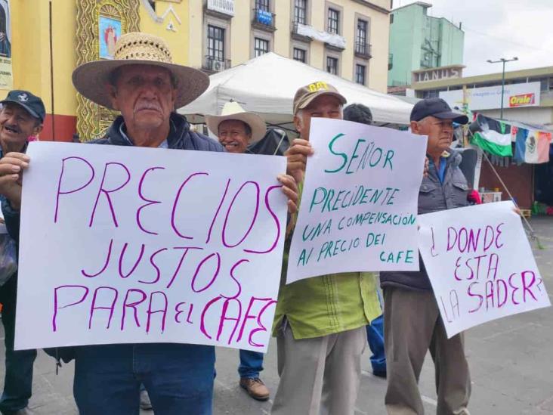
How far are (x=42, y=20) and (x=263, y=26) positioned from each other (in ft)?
34.2

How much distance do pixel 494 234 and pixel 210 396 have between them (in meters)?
1.67

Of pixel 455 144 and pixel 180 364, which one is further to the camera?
pixel 455 144

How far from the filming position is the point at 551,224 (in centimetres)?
1376

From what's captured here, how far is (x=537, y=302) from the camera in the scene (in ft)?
8.04

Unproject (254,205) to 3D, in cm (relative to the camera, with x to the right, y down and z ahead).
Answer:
(-7, 0, 155)

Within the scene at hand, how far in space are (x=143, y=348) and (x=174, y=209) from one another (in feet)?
1.44

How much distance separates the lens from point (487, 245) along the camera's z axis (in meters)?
2.43

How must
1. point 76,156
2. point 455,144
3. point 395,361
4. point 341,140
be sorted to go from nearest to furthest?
point 76,156, point 341,140, point 395,361, point 455,144

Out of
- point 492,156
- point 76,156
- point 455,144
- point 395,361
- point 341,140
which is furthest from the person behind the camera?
point 492,156

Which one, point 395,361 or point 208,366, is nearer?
point 208,366

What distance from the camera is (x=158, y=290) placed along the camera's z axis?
147cm

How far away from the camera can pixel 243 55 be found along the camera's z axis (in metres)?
20.8

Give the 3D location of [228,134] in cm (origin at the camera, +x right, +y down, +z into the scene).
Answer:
(-34, -52, 337)

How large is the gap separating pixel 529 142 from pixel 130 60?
12937 millimetres

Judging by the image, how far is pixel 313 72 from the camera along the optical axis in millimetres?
6320

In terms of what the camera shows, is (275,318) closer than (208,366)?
No

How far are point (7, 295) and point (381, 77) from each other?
28.2m

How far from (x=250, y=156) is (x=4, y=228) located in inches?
57.1

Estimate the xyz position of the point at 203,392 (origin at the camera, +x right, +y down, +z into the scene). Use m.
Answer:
(-0.23, 0.59, 1.51)

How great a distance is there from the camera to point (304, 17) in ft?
78.0

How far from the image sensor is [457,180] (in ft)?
8.05

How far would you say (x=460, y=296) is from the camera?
233 centimetres
